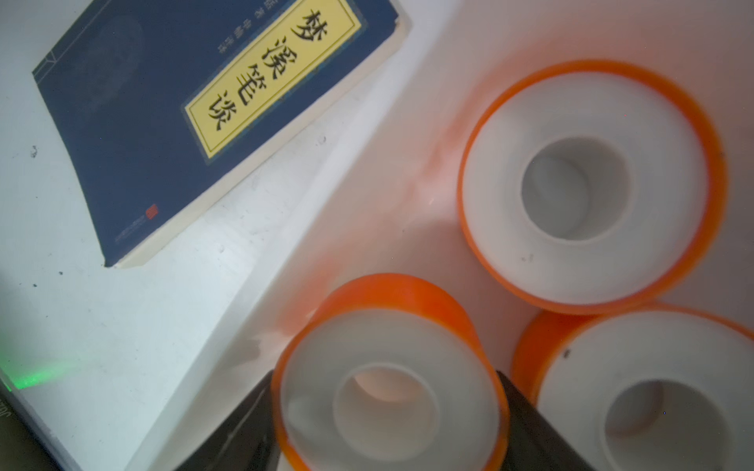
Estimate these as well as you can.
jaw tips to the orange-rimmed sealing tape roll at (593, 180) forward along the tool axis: 2.9cm
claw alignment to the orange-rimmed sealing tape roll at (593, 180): 7.4cm right, then 6.2cm up
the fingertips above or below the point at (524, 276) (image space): below
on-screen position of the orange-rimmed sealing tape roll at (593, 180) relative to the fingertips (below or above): above
